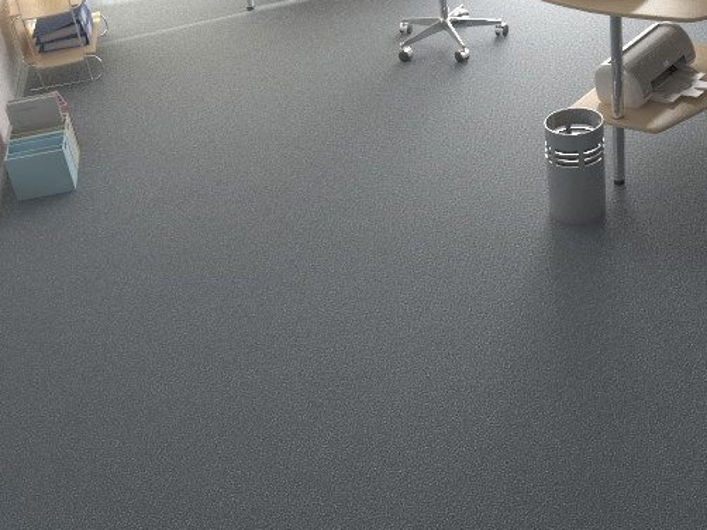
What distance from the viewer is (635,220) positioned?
4.52 metres

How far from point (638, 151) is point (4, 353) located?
253 cm

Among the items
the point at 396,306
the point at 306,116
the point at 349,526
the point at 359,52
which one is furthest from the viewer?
the point at 359,52

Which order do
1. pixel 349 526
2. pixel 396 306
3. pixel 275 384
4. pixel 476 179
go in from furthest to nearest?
pixel 476 179
pixel 396 306
pixel 275 384
pixel 349 526

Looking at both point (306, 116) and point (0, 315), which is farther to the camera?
point (306, 116)

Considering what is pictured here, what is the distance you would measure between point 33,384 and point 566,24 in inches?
127

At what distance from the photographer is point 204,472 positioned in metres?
3.70

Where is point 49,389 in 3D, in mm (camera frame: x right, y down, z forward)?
(-1009, 416, 4164)

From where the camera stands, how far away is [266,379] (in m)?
4.04

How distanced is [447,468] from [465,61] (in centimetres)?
279

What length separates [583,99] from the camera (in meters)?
4.76

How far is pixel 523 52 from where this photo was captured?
19.2 feet

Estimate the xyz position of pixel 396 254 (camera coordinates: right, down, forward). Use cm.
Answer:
(16, -4, 456)

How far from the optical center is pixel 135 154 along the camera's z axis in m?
5.55

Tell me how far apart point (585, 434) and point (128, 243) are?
2.11 metres

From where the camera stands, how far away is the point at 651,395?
370 centimetres

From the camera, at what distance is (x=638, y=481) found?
3.41 meters

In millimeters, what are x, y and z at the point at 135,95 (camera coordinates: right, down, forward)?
(-1044, -813, 6081)

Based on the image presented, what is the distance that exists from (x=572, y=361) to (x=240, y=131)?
225 centimetres

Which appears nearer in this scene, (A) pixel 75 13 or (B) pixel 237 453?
(B) pixel 237 453

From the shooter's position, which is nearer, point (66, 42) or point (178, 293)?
point (178, 293)

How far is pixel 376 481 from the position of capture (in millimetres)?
3559

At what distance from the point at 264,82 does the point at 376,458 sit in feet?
9.19
